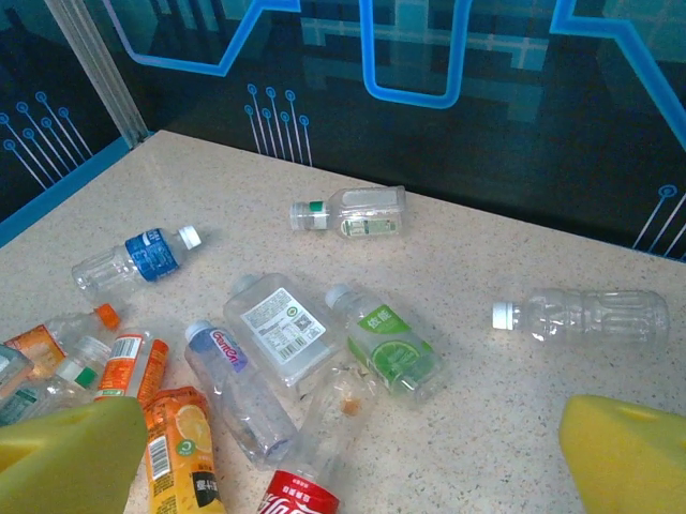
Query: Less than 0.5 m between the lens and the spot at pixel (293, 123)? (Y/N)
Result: N.
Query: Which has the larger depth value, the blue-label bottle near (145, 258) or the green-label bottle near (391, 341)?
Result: The blue-label bottle is farther.
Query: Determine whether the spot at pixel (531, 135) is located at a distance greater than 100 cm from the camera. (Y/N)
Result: N.
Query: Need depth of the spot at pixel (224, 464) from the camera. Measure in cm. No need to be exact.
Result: 42 cm or so.
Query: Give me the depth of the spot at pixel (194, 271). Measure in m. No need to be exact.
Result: I'd estimate 0.59 m.
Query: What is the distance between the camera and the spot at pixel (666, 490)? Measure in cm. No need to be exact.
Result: I'd estimate 6 cm.
